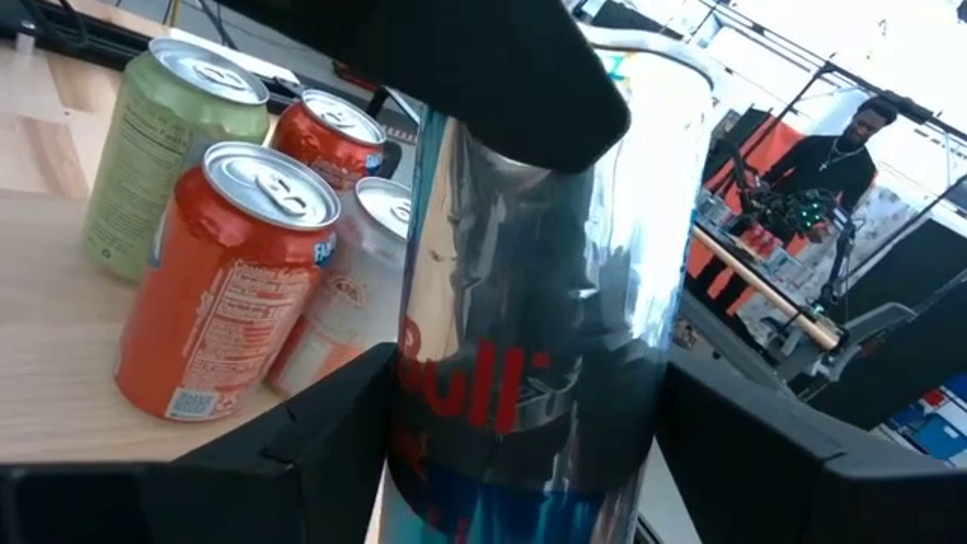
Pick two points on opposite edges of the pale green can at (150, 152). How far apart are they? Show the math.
Real size ≈ 12.1 cm
Edges: (83, 227), (232, 62)
Size in the image = √((232 − 83)² + (227 − 62)²) = 222 px
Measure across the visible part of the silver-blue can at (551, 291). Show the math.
Real size ≈ 5.0 cm
Edges: (406, 276), (678, 305)
Size in the image = √((678 − 406)² + (305 − 276)²) = 274 px
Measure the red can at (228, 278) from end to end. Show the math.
Real size ≈ 13.0 cm
Edges: (172, 419), (280, 153)
Size in the image = √((280 − 172)² + (419 − 153)²) = 287 px
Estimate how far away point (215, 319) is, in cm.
19.5
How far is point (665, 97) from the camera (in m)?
0.079
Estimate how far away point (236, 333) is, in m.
0.202
